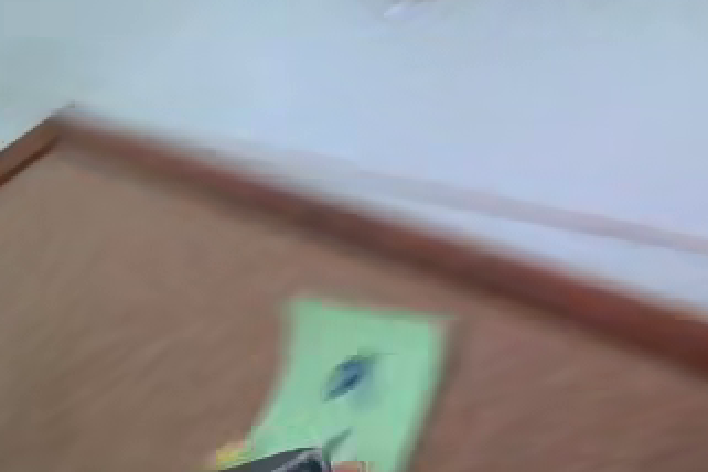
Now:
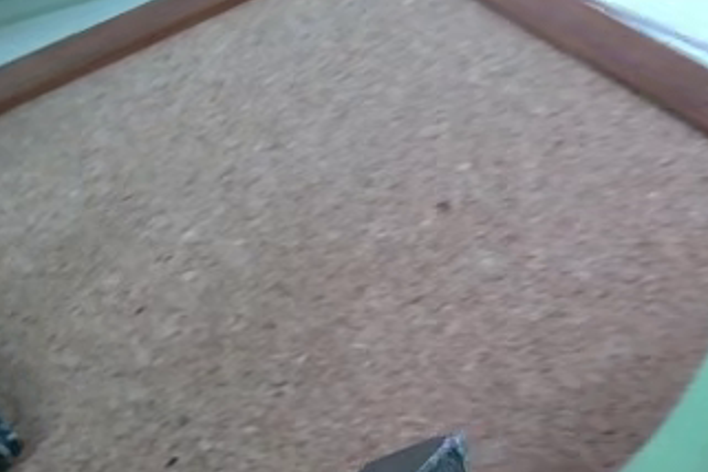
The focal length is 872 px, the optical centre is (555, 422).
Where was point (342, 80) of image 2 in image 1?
[46, 250]
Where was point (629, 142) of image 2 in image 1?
[241, 243]
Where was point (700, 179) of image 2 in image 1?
[285, 256]
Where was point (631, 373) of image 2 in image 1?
[249, 383]
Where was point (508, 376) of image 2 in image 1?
[176, 406]
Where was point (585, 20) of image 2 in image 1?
[203, 170]
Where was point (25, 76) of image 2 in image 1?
out of view
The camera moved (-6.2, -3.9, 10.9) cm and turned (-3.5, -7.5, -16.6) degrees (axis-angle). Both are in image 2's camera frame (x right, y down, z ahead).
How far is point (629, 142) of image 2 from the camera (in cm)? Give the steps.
Same point in image 1: (241, 243)
Lens distortion: small
Corrected for the turn = (241, 243) rotated by (3.5, 7.5, 16.6) degrees = (429, 129)
Parallax in x = 429 - 629 = -200 px
Pixels from centre = 429 - 555 = -126 px
Depth = (focal length · move right - pixels from centre · move ahead) / parallax = (872 · (-6.2) - (-126) · 10.9) / (-200) = (-5406.4 - (-1373.4)) / (-200) = -4033 / (-200) = 20.2 cm
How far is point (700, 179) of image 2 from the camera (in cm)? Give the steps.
Same point in image 1: (285, 256)
Lens distortion: small
Corrected for the turn = (285, 256) rotated by (3.5, 7.5, 16.6) degrees = (466, 152)
Parallax in x = 466 - 700 = -234 px
Pixels from centre = 466 - 555 = -89 px
Depth = (focal length · move right - pixels from centre · move ahead) / parallax = (872 · (-6.2) - (-89) · 10.9) / (-234) = (-5406.4 - (-970.1)) / (-234) = -4436.3 / (-234) = 19.0 cm
